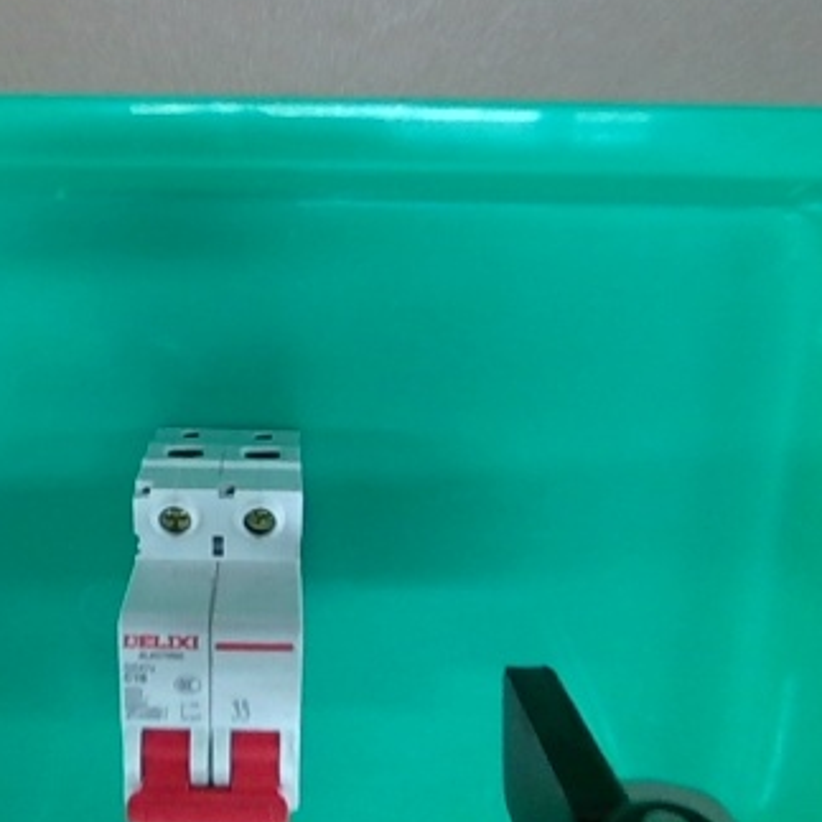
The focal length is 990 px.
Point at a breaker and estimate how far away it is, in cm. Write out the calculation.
Location: (215, 606)
Endpoints: (118, 632), (301, 632)
Apparent size = 301 - 118 = 183 px
True size ≈ 3.5 cm
Distance from the camera = focal length × true size / apparent size = 990 × 3.5 / 183 = 18.9 cm
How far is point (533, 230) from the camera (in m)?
0.236
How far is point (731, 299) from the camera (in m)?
0.239
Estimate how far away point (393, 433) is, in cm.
24.9
